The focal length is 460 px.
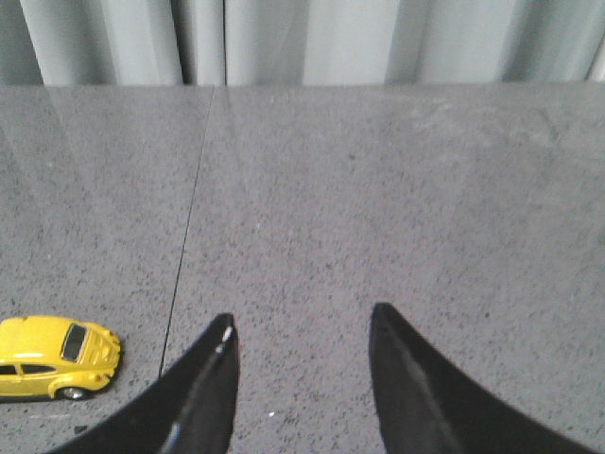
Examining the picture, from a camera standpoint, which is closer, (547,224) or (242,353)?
(242,353)

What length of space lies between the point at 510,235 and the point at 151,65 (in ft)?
1.610

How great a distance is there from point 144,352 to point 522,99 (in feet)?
1.885

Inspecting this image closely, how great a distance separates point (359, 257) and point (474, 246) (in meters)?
0.104

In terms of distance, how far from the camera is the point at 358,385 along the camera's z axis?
0.308 metres

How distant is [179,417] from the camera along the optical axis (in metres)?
0.070

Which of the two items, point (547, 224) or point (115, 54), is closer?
point (547, 224)

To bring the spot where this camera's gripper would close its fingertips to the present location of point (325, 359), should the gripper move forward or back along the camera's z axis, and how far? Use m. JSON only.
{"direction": "forward", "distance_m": 0.205}

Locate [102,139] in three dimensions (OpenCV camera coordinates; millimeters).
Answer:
(-225, -87, 535)

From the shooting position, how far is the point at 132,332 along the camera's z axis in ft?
1.102

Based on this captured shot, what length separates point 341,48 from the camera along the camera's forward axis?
2.132 ft

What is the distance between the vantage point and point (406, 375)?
8.2cm

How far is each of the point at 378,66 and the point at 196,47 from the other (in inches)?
9.91

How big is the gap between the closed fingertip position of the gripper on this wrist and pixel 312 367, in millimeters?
212

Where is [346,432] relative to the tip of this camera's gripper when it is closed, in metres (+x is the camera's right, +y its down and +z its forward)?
(0.025, 0.099, 0.167)

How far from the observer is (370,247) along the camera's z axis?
16.08 inches

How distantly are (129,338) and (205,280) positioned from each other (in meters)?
0.071

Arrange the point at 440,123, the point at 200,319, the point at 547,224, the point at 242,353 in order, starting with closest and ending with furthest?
the point at 242,353
the point at 200,319
the point at 547,224
the point at 440,123

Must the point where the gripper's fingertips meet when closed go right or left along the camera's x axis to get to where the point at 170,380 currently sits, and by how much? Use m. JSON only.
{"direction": "left", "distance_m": 0.025}

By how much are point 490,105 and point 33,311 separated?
1.871ft

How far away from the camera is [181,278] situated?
1.233ft

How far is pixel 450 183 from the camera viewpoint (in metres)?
0.485

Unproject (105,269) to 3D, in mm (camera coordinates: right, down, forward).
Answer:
(-159, 43, 382)

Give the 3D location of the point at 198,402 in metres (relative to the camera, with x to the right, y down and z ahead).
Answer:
(-0.016, 0.030, 0.075)

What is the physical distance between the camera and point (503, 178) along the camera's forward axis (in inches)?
19.41

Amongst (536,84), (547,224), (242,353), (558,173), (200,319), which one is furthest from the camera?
(536,84)
